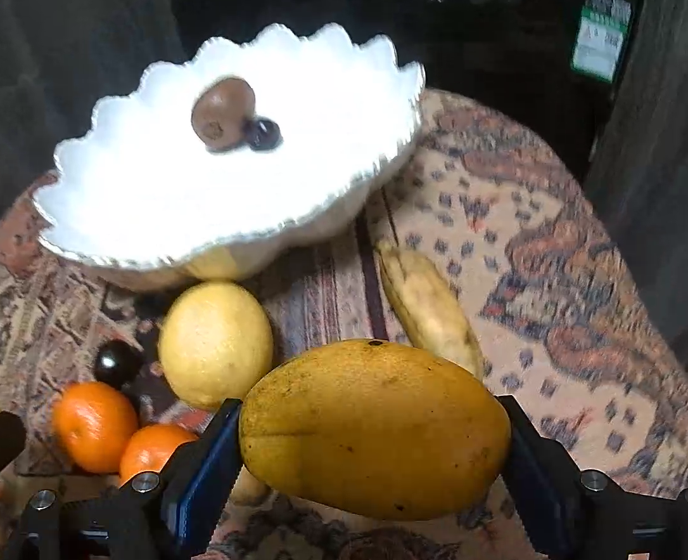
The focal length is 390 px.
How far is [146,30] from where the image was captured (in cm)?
46.9

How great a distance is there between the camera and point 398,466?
3.28 inches

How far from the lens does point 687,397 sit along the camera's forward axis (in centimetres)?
17.2

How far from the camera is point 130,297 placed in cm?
23.5

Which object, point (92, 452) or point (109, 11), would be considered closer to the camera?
point (92, 452)

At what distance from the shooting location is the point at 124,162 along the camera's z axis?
292 millimetres

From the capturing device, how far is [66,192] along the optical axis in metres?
0.24

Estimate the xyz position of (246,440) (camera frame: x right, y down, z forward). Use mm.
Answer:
(-27, 43, 98)

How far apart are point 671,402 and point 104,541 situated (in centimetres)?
27.6

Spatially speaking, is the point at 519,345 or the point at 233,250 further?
the point at 519,345

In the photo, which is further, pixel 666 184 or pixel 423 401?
pixel 666 184

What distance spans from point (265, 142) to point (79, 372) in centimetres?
21.2

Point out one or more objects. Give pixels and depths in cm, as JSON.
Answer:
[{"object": "banana", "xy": [429, 311], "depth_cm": 17.9}, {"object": "dark plum", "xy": [117, 363], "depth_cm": 18.8}, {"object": "large lemon", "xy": [215, 345], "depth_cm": 15.4}, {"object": "yellow-orange mango", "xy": [375, 428], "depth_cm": 8.7}]

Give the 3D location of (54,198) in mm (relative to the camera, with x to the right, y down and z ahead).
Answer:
(-211, -61, 222)

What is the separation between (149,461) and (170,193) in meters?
0.21

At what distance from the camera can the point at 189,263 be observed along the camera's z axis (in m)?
0.16

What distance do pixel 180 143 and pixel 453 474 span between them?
0.34m

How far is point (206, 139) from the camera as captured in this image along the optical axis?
28.4 cm
